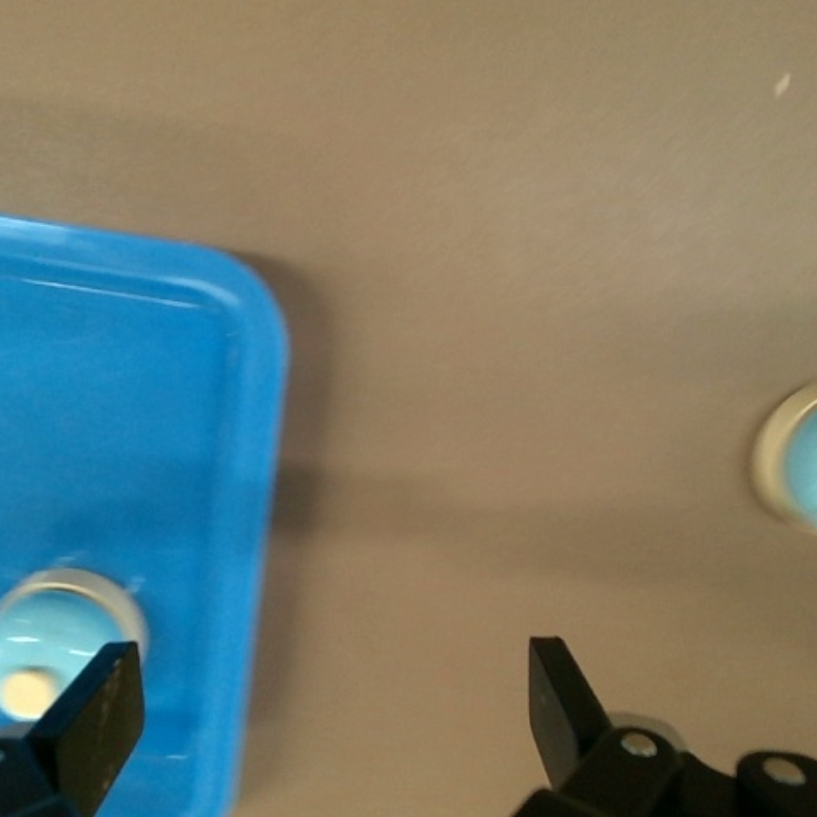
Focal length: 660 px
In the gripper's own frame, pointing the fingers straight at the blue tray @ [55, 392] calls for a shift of 120 millimetres to the left and 55 millimetres up.
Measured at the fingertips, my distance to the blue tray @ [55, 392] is 173 millimetres.
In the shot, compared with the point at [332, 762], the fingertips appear higher.
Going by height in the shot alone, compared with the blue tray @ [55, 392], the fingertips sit lower.
